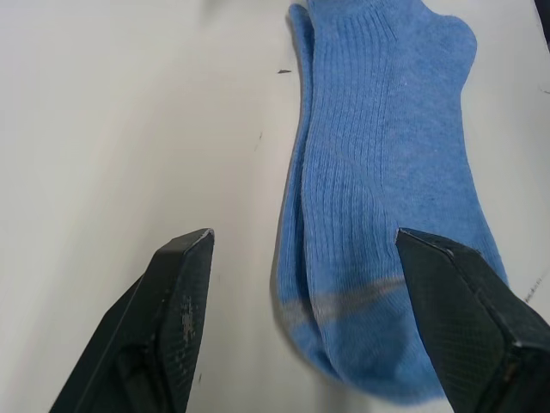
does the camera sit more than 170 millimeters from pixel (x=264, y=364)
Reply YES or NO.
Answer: NO
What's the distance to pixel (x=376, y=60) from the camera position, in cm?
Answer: Around 17.4 centimeters
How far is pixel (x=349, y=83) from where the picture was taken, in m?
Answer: Around 0.165 meters
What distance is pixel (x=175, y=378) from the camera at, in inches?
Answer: Around 2.5 inches
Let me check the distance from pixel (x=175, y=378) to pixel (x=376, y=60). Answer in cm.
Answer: Around 16.9 centimeters
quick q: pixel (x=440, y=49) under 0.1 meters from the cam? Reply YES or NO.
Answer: NO
